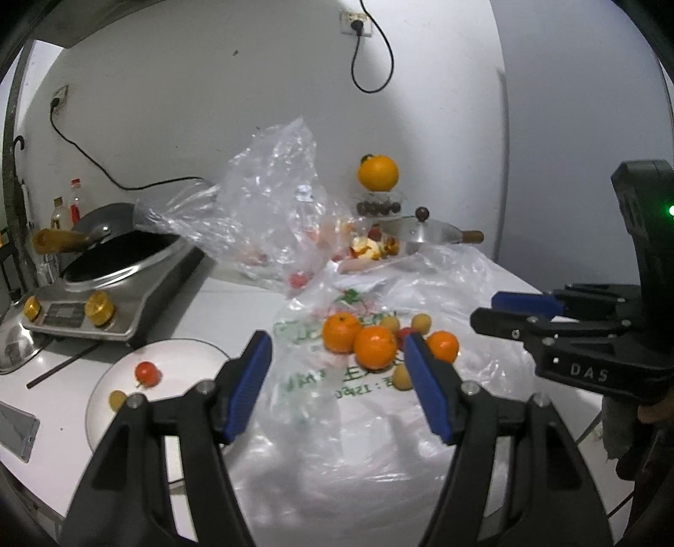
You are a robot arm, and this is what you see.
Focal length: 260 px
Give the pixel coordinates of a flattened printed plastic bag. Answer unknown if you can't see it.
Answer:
<337, 420>
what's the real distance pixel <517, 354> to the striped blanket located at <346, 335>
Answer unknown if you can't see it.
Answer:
unknown
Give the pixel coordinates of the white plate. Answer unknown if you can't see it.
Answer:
<177, 349>
